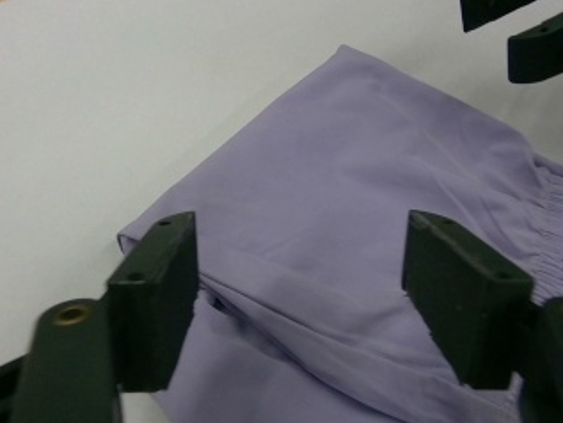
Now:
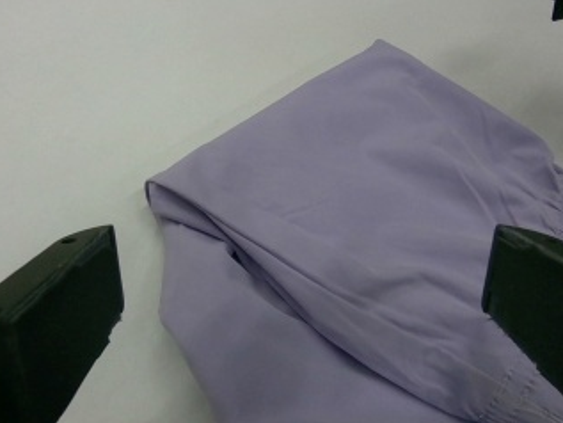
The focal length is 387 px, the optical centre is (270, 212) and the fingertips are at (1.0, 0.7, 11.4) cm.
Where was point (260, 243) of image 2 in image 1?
[239, 289]
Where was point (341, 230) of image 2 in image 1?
[322, 261]
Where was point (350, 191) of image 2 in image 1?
[329, 216]
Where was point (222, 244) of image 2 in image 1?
[203, 293]
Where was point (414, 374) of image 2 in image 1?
[415, 407]
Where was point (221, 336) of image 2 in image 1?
[212, 400]
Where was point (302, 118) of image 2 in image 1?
[272, 142]
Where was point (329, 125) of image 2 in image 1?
[301, 146]
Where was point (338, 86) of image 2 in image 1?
[306, 102]
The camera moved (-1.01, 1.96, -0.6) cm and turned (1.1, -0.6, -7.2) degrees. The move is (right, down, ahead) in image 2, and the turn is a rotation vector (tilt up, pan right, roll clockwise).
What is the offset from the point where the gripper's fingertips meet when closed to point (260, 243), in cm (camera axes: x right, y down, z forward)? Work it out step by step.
Match in image 1: (239, 289)
Lens distortion: small
Without the rotation = (239, 289) rotated by (-1.1, 0.6, 7.2) degrees = (233, 292)
Disparity in y = 292 - 243 = 49 px
Pixels from centre = 292 - 212 = 80 px
Depth = (focal length * move down - pixels from centre * move ahead) / disparity = (387 * 1.96 - 80 * (-0.6)) / 49 = (758.52 - (-48)) / 49 = 806.52 / 49 = 16.5 cm
Right of the camera = (x - centre x) * depth / focal length = (260 - 270) * 16.5 / 387 = -0.4 cm
Down from the camera = (y - centre y) * depth / focal length = (243 - 212) * 16.5 / 387 = 1.3 cm
From the fingertips = (right, down, depth) - fingertips = (-0.4, 1.3, 16.5) - (1.0, 0.7, 11.4) = (-1.4, 0.6, 5.1) cm
Would closing now pinch that exact spot? no
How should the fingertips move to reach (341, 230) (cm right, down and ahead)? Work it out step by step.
Match in image 1: (322, 261)
Lens distortion: small
Without the rotation = (322, 261) rotated by (-1.1, 0.6, 7.2) degrees = (319, 275)
Disparity in y = 275 - 230 = 45 px
Pixels from centre = 275 - 212 = 63 px
Depth = (focal length * move down - pixels from centre * move ahead) / disparity = (387 * 1.96 - 63 * (-0.6)) / 45 = (758.52 - (-37.8)) / 45 = 796.32 / 45 = 17.7 cm
Right of the camera = (x - centre x) * depth / focal length = (341 - 270) * 17.7 / 387 = 3.2 cm
Down from the camera = (y - centre y) * depth / focal length = (230 - 212) * 17.7 / 387 = 0.8 cm
From the fingertips = (right, down, depth) - fingertips = (3.2, 0.8, 17.7) - (1.0, 0.7, 11.4) = (2.2, 0.1, 6.3) cm
Would closing now pinch that exact spot? no
